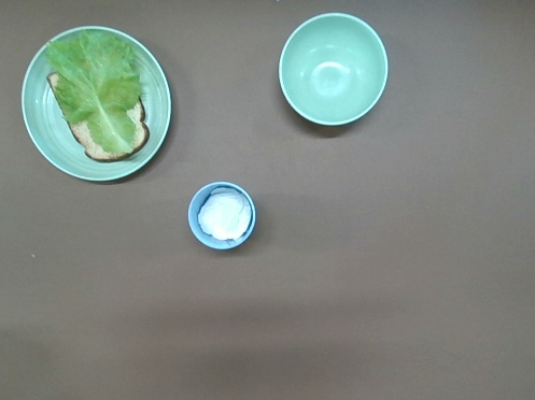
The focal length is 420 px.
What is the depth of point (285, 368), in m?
0.615
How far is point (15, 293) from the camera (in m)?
0.608
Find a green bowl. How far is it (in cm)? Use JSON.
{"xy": [333, 62], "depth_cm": 55.2}
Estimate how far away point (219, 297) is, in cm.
60.5
